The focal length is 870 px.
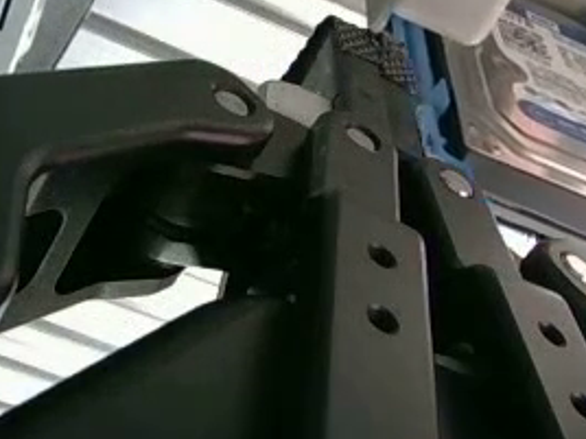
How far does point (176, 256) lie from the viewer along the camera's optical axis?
0.366 feet

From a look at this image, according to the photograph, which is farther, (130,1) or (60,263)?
(130,1)

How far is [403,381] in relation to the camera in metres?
0.08

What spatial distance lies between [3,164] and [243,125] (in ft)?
0.11

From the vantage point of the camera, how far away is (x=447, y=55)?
0.28 metres

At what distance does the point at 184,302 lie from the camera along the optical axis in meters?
0.49

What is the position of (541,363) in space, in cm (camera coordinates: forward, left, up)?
(8.9, -2.5, -1.4)

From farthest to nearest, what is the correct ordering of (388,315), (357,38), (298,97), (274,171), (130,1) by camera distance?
(130,1), (357,38), (298,97), (274,171), (388,315)

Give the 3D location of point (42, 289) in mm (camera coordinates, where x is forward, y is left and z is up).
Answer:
(97, 28, -8)

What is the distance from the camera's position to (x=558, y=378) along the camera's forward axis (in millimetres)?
88

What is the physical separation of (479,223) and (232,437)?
58 mm

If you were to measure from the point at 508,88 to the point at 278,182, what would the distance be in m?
0.18

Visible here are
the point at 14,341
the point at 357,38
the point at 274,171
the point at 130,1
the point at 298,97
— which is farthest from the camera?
the point at 14,341

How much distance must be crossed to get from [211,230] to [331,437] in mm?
46

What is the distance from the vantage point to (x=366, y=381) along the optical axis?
0.248ft

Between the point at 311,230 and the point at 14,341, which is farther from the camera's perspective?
the point at 14,341

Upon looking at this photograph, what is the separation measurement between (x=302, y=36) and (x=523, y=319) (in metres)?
0.31

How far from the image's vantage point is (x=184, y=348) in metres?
0.08

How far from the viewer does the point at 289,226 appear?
108 millimetres

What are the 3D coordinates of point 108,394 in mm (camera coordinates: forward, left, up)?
(72, 15, -14)

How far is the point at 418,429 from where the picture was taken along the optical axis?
74mm

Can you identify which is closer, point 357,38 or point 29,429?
point 29,429
